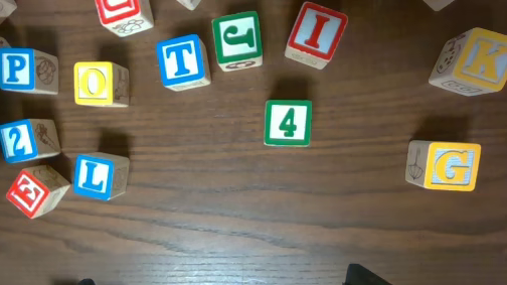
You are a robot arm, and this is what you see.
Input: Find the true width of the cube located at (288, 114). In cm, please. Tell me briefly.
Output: The true width of the cube located at (288, 114) is 3.0cm.
